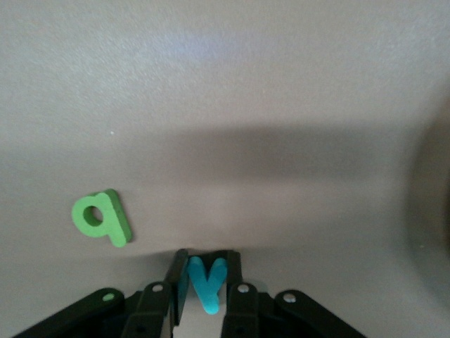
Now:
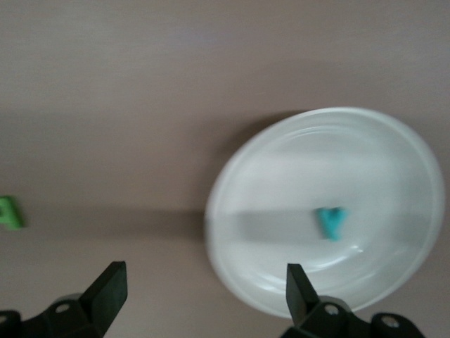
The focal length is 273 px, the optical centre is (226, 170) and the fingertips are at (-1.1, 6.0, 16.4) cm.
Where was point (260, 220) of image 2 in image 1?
out of view
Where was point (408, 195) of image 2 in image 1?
out of view
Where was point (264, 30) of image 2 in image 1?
out of view
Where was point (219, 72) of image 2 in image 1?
out of view
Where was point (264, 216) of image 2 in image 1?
out of view
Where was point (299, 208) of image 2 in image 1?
out of view
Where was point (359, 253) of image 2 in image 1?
out of view
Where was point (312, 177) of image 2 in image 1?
out of view
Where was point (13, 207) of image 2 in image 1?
[117, 207]
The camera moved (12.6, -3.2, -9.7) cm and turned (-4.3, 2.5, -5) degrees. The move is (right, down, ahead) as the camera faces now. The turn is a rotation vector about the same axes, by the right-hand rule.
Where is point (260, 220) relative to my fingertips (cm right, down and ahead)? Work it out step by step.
In image 1: out of view, so can't triangulate
Depth ≈ 24.9 cm
Right of the camera = (x − centre x) × depth ÷ focal length = (260 − 226) × 24.9 ÷ 273 = 3.1 cm
Down from the camera = (y − centre y) × depth ÷ focal length = (220 − 170) × 24.9 ÷ 273 = 4.6 cm
Offset = (right, down, depth) − fingertips = (3.1, 4.6, 24.9) − (-1.1, 6.0, 16.4) = (4.2, -1.4, 8.5) cm
Is that point where the fingertips would close? no
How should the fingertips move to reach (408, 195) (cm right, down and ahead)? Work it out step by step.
In image 1: out of view, so can't triangulate
Depth ≈ 23.8 cm
Right of the camera ≈ 16.1 cm
Down from the camera ≈ 2.2 cm
Offset = (right, down, depth) − fingertips = (16.1, 2.2, 23.8) − (-1.1, 6.0, 16.4) = (17.2, -3.8, 7.4) cm
Is that point where the fingertips would close? no
